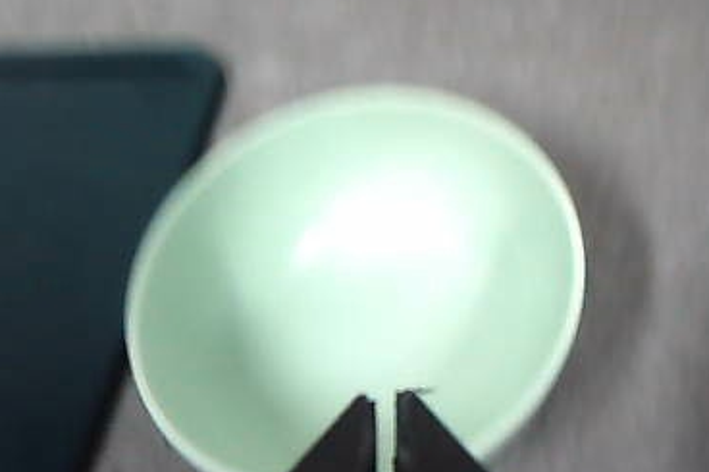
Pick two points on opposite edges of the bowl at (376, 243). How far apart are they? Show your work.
Actual size ≈ 13.1 cm
Edge pixels: (139, 392), (569, 198)
Apparent size = √((569 - 139)² + (392 - 198)²) = 472 px
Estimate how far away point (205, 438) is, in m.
0.241
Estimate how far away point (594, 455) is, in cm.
25.8
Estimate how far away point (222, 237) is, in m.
0.295
